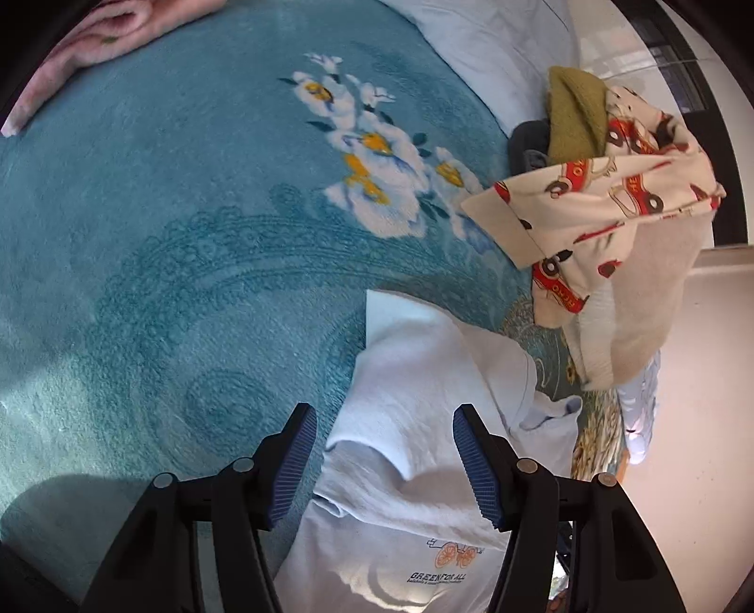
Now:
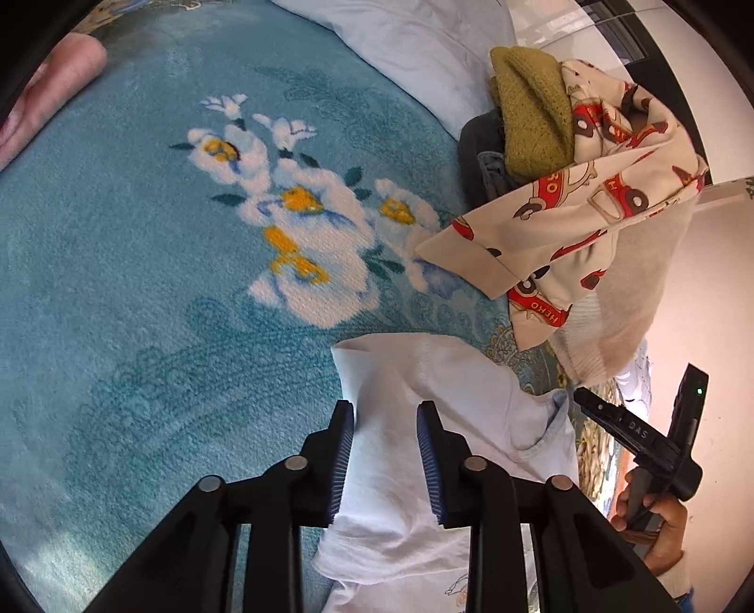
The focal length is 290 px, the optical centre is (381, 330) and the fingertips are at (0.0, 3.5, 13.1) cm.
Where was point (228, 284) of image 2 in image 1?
[309, 181]
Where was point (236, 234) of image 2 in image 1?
[323, 150]
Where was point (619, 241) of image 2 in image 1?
[636, 239]
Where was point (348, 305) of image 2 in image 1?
[399, 226]
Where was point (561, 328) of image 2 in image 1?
[576, 317]
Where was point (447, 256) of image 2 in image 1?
[485, 215]
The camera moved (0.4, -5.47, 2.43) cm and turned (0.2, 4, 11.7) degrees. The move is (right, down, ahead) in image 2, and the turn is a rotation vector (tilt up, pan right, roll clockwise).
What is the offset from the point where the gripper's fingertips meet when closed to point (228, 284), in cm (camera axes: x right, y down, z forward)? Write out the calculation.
Same point in image 1: (309, 181)
Lens distortion: too large to triangulate
Depth by eye ≈ 12.6 cm
Right of the camera ≈ -7.5 cm
Down from the camera ≈ -2.2 cm
From the fingertips = (right, down, depth) − fingertips = (-7.5, -2.2, 12.6) − (0.0, 3.5, 13.1) = (-7.5, -5.7, -0.5) cm
Would closing now pinch that exact spot? no
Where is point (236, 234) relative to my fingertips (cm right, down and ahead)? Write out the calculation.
Same point in image 1: (323, 150)
Lens distortion: too large to triangulate
Depth by eye ≈ 13.1 cm
Right of the camera ≈ -7.5 cm
Down from the camera ≈ -5.0 cm
From the fingertips = (right, down, depth) − fingertips = (-7.5, -5.0, 13.1) − (0.0, 3.5, 13.1) = (-7.5, -8.5, 0.0) cm
Would closing now pinch that exact spot? no
